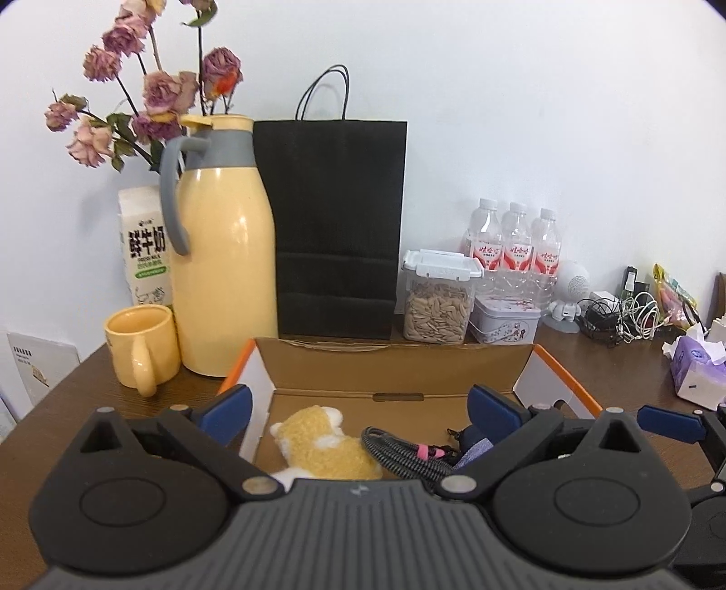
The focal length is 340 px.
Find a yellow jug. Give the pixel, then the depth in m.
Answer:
(224, 254), 0.348 m

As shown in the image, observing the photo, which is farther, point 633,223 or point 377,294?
point 633,223

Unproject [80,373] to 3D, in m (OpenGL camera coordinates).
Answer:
(-0.392, -0.099, -0.347)

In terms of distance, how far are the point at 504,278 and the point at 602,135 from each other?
1.326ft

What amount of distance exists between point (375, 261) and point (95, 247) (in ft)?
2.065

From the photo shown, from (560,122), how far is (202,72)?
24.63 inches

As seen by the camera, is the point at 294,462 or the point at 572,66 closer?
the point at 294,462

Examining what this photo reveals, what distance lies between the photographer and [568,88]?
48.4 centimetres

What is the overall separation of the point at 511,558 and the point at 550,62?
29.80 inches

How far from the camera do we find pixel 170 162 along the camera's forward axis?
27.2cm

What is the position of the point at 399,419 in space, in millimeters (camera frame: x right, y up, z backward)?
(41, -124, -343)

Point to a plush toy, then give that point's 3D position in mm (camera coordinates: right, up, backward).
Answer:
(321,442), at (-28, -101, -230)

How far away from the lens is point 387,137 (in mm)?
428

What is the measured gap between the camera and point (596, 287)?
626 millimetres

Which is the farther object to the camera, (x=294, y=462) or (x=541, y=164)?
(x=541, y=164)

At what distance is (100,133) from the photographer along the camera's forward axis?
12.46 inches

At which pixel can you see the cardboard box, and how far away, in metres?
(399,364), 0.364 metres

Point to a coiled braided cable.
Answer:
(399, 451)

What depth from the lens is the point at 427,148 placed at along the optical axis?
0.541 metres

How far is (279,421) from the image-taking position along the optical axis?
1.070 feet

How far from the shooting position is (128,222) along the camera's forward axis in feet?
1.282
